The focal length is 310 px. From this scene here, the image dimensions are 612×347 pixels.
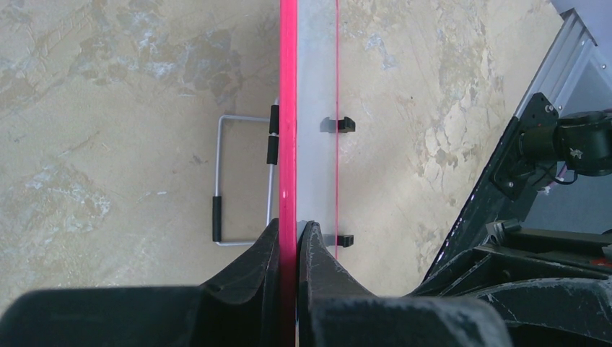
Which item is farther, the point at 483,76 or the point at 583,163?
the point at 483,76

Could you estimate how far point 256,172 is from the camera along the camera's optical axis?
15.08 inches

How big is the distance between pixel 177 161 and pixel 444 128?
395 millimetres

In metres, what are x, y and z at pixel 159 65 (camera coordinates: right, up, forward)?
(-0.169, 0.123, 0.343)

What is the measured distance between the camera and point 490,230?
19.7cm

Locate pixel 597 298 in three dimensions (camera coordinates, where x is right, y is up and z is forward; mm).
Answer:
(105, -45, 112)

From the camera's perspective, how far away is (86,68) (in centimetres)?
31.8

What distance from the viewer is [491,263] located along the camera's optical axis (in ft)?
0.591

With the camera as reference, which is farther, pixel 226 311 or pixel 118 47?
pixel 118 47

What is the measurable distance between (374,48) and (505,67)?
272 millimetres

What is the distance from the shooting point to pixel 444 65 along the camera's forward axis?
1.618 ft

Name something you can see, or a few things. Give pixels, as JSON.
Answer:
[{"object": "whiteboard", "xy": [317, 72]}]

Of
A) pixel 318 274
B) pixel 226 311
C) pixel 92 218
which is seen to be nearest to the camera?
pixel 226 311

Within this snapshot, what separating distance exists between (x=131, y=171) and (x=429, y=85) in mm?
428

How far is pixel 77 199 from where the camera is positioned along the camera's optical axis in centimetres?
31.5

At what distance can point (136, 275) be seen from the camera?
0.335m

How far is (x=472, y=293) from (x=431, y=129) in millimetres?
370

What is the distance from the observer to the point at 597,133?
41.5 cm
